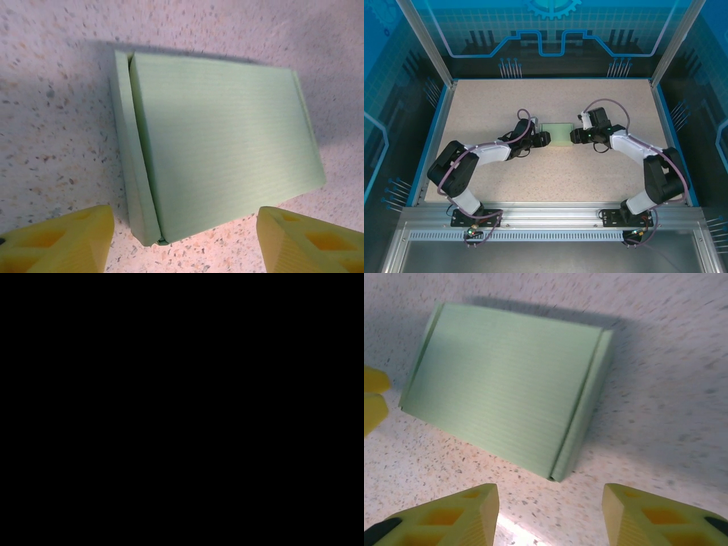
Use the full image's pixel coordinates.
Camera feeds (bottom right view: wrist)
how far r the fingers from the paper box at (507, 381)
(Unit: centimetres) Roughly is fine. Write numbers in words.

nine centimetres

